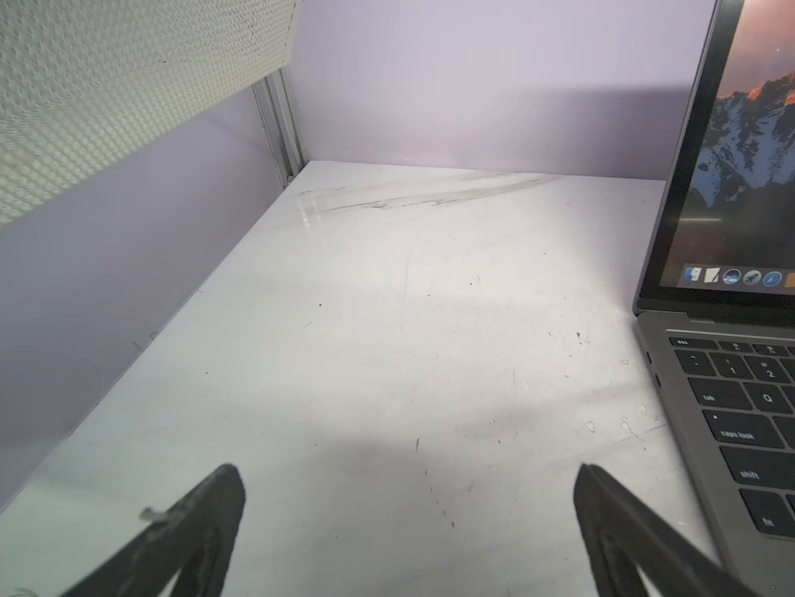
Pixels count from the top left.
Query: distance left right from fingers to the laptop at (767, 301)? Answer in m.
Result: 0.225 right
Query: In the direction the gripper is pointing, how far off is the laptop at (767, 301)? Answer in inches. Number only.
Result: 4.9
